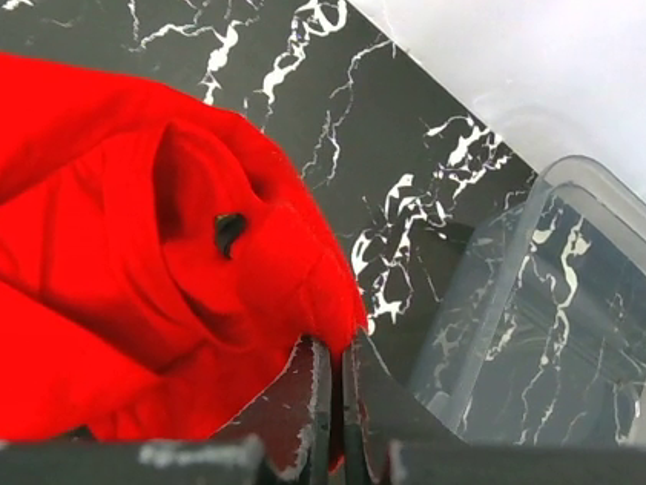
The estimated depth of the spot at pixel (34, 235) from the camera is 267 mm.
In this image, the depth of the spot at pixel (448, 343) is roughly 384 mm.
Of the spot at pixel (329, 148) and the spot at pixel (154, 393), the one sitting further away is the spot at pixel (329, 148).
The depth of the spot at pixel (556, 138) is 409 mm.
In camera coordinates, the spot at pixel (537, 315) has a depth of 434 mm.
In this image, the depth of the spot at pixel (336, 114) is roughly 375 mm.
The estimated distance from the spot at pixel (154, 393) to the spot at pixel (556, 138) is 308 mm.
